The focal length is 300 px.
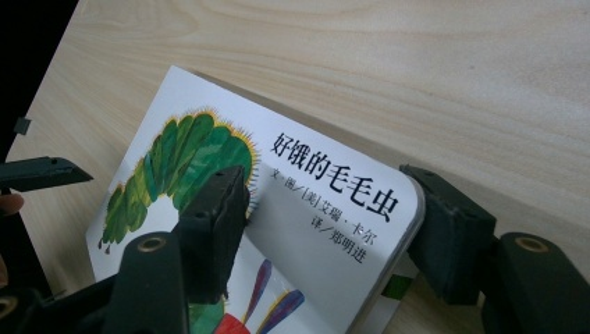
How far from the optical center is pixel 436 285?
73 mm

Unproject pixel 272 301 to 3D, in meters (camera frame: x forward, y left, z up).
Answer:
(0.090, 0.007, -0.040)

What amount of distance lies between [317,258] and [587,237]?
7.5cm

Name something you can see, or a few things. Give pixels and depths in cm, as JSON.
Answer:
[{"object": "book", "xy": [299, 230], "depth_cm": 9.1}]

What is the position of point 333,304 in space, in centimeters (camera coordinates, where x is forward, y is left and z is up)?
(7.9, -1.0, -3.6)

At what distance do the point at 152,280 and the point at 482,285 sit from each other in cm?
7.0

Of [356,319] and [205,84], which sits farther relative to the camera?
[205,84]

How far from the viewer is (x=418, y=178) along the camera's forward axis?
0.082 meters

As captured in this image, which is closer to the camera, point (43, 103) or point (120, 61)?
point (120, 61)

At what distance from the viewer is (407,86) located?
122 millimetres

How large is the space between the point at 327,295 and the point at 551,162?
0.259ft

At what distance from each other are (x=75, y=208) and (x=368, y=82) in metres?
0.260

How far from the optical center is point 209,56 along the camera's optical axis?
202 millimetres

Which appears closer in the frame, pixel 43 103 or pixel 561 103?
pixel 561 103

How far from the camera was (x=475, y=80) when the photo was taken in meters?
0.109

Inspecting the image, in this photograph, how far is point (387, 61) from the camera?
12.9 centimetres

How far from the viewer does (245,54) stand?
0.596 ft

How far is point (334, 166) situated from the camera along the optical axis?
90mm
